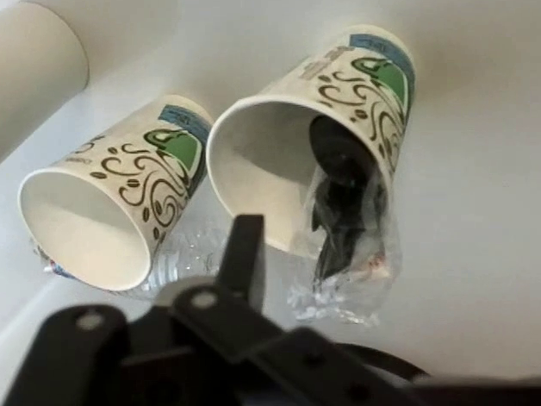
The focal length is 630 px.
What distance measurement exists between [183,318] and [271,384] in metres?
0.03

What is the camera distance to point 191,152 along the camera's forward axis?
1.304 feet

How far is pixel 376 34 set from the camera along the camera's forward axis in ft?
1.08

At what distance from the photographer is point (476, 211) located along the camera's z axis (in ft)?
1.26

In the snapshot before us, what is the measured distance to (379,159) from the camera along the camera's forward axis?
257 millimetres

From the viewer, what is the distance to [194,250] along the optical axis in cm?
44.7

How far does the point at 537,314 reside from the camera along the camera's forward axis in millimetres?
412

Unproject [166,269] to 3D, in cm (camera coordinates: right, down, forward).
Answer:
(-7.1, 4.6, 44.8)

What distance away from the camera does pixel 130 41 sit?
1.367 feet

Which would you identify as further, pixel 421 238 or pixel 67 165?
pixel 421 238

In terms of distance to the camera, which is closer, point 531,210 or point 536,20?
point 536,20

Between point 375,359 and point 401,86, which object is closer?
point 401,86

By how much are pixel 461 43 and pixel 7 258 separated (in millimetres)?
501

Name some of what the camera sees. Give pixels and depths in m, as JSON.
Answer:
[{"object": "patterned paper cup", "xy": [357, 84], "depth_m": 0.282}]

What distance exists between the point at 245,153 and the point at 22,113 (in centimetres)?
16.1

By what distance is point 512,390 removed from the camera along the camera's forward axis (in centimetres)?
9.4

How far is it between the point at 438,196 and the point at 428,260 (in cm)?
5.5

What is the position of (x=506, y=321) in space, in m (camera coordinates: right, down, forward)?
(0.162, 0.081, 0.427)
